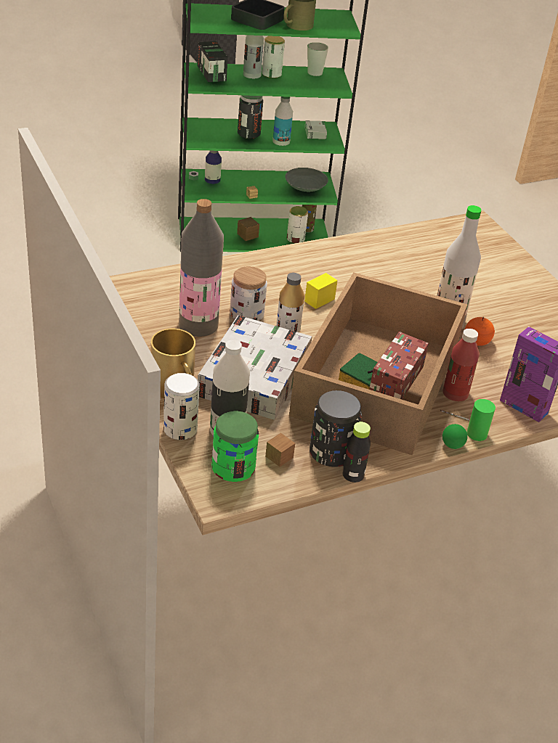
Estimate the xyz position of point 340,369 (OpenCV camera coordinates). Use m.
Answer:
(0.128, -0.004, 2.215)

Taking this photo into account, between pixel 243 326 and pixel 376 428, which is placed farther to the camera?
pixel 243 326

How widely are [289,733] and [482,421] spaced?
0.822 meters

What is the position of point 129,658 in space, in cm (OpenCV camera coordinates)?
(-31.2, 60.1, 222.8)

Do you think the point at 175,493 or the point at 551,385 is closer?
the point at 551,385

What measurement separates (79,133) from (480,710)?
9.491ft

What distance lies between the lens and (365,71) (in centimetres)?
506.1

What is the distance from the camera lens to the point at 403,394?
213.5 centimetres

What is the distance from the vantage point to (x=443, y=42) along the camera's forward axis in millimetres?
5417

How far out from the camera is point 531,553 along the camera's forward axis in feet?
9.189

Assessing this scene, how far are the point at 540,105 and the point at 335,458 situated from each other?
8.421 ft

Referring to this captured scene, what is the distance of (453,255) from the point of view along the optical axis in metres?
2.308

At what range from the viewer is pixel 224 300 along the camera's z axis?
244.0 centimetres

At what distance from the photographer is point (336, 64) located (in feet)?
16.723

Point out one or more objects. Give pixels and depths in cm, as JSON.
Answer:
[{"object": "bottle", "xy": [462, 263], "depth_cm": 230.1}]

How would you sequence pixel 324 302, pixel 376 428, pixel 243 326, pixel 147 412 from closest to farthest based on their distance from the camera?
1. pixel 147 412
2. pixel 376 428
3. pixel 243 326
4. pixel 324 302

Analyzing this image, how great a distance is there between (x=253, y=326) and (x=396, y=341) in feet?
1.027

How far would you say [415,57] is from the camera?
5.238 m
